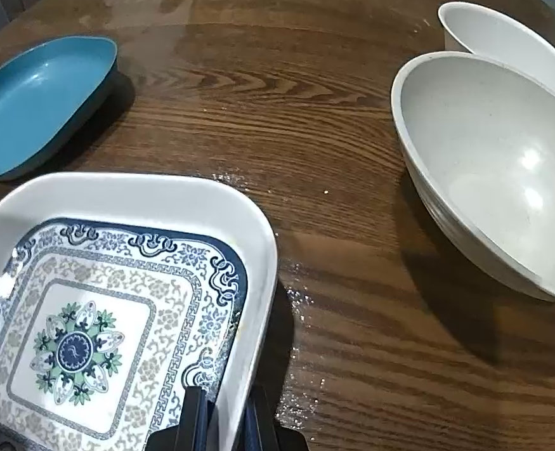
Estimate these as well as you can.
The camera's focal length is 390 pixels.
which is nearer, the spot at pixel (162, 415) or the spot at pixel (84, 316) -> It looks like the spot at pixel (162, 415) is nearer.
which one closer to camera, the spot at pixel (151, 302) or the spot at pixel (208, 147)? -> The spot at pixel (151, 302), I think.
Which one's nearer, the spot at pixel (285, 9) or the spot at pixel (463, 200)? -> The spot at pixel (463, 200) is nearer the lens.
If I'm looking through this camera, how far away is the spot at pixel (225, 300)? -> I'd say 14.2 centimeters.
distance the spot at pixel (463, 200) and the spot at pixel (151, 302) -> Just about 15.9 centimeters.
